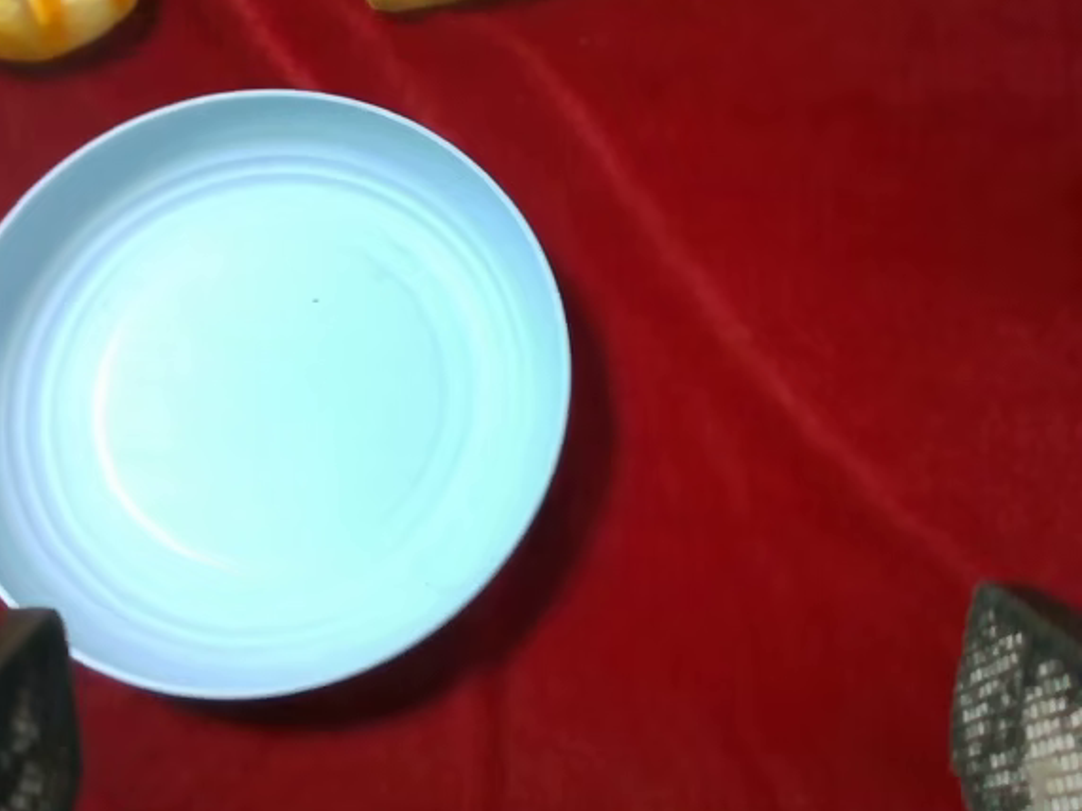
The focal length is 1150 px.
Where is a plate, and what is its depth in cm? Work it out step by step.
Position in the image: (252, 394)
Opposite edges: (252, 91), (252, 698)
Apparent span = 698 − 91 = 607 px
Physical span ≈ 22.5 cm
Distance from the camera = focal length × physical span / apparent span = 1150 × 22.5 / 607 = 42.6 cm
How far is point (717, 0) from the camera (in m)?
0.483
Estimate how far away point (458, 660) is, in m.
0.402
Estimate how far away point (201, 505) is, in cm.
42.0
